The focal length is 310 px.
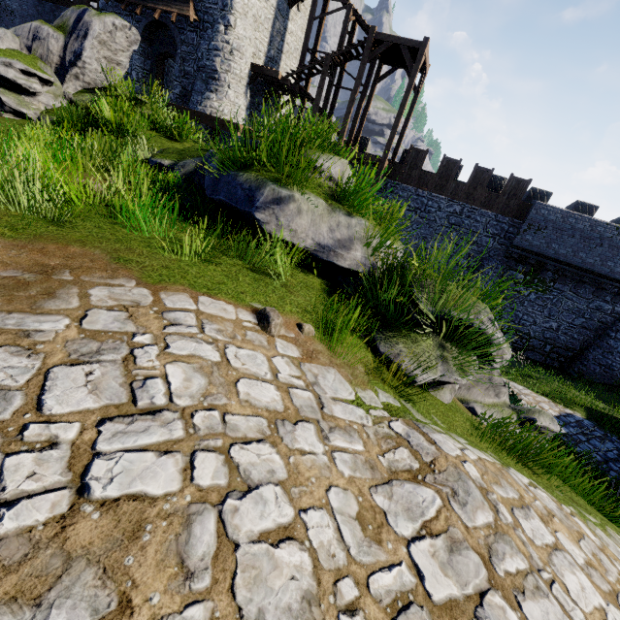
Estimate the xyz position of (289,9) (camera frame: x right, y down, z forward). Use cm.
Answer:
(-138, -2020, 2080)

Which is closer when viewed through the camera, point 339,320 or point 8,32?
point 339,320

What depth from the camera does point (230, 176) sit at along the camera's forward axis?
4.25 metres

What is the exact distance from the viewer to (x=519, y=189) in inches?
709

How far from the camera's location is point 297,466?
1720 millimetres

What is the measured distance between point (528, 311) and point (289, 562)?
23493 mm

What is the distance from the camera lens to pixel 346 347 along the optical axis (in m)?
3.53

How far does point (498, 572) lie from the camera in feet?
5.54

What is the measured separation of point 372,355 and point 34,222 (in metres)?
3.76

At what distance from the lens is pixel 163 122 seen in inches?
348

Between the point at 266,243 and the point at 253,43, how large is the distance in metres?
21.2

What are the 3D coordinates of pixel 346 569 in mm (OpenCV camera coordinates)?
(162, 1146, 1377)

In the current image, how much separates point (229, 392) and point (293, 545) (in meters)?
0.88

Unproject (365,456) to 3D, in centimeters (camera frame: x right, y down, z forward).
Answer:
(38, 101, 214)

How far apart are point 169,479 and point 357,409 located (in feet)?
5.37

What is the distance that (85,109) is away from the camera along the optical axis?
347 inches

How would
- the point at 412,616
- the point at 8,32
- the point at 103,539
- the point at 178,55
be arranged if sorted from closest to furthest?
the point at 103,539 < the point at 412,616 < the point at 8,32 < the point at 178,55

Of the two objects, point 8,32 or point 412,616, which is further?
point 8,32

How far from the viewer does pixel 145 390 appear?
1.66 m

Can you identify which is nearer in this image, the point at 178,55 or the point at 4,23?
the point at 178,55

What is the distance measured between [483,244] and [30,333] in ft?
72.9

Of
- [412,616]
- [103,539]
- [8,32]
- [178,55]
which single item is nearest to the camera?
[103,539]

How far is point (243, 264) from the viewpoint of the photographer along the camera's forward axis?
380 centimetres
